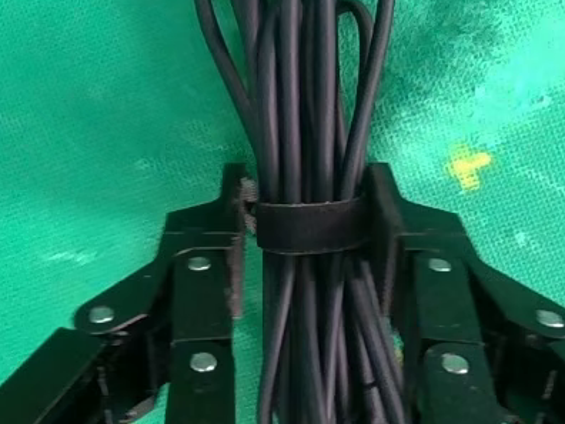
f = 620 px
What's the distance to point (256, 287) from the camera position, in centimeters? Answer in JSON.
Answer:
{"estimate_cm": 17.3}
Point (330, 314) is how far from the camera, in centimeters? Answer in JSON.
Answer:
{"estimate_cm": 15.2}
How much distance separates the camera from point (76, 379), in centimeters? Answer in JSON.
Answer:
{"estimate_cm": 9.4}
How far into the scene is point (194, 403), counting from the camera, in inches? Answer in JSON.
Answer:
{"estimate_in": 3.5}
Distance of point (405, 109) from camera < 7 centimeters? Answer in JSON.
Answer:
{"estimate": false}
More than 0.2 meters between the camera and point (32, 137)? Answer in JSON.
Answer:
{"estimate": false}
